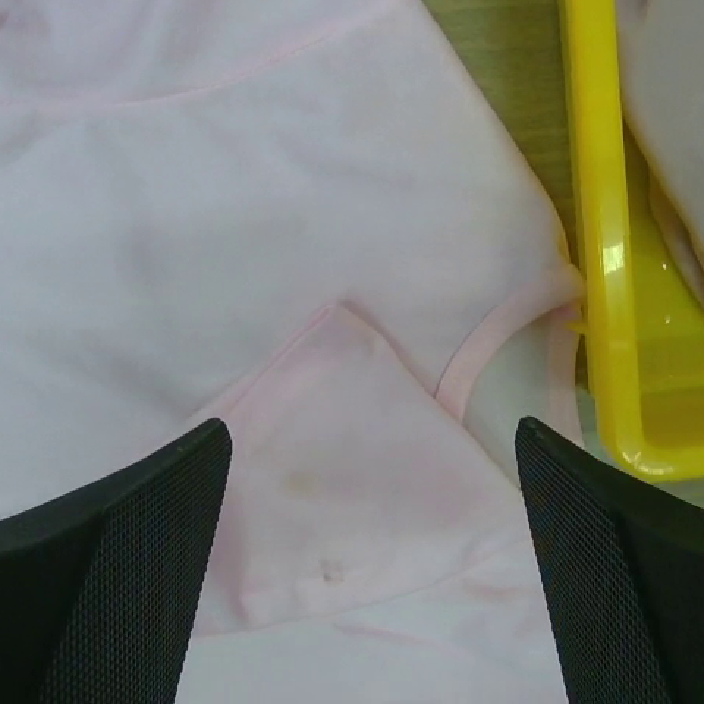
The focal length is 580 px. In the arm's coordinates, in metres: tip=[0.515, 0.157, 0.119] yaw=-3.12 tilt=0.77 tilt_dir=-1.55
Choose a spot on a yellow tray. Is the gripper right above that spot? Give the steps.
Yellow tray: at (693, 404)
Going straight down, the gripper lands at: (378, 378)
Error right in the image ≈ 0.132 m
Error up in the image ≈ -0.011 m
Image right, in the arm's axes = (cos(yaw), sin(yaw)) = (cos(-3.12), sin(-3.12)) = (-1.000, -0.022)
Image up, in the arm's axes = (-sin(yaw), cos(yaw)) = (0.022, -1.000)
Move = error right × image right + error up × image up = 0.132 × (-1.000, -0.022) + (-0.011) × (0.022, -1.000) = (-0.132, 0.008) m
Target = tip + move = (0.515, 0.157) + (-0.132, 0.008) = (0.383, 0.165) m
Length of the move = √((-0.132)² + 0.008²) = 0.132 m
Lined up (within 0.02 m)? 0.132 ≥ 0.02, so no
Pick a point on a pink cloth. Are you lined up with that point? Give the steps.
Pink cloth: at (162, 182)
Going straight down, the gripper lands at: (378, 378)
Error right in the image ≈ -0.086 m
Error up in the image ≈ 0.082 m
Image right, in the arm's axes = (cos(yaw), sin(yaw)) = (cos(-3.12), sin(-3.12)) = (-1.000, -0.022)
Image up, in the arm's axes = (-sin(yaw), cos(yaw)) = (0.022, -1.000)
Move = error right × image right + error up × image up = -0.086 × (-1.000, -0.022) + 0.082 × (0.022, -1.000) = (0.088, -0.080) m
Target = tip + move = (0.515, 0.157) + (0.088, -0.080) = (0.603, 0.077) m
Length of the move = √(0.088² + (-0.080)²) = 0.119 m
Lined up (within 0.02 m)? 0.119 ≥ 0.02, so no
